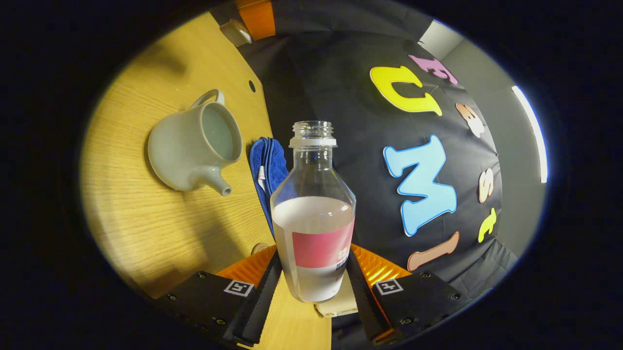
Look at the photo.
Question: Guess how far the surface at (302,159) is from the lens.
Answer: I'd say 102 mm.

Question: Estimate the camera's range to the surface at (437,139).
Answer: Around 491 mm.

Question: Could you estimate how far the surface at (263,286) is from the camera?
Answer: That's 71 mm.

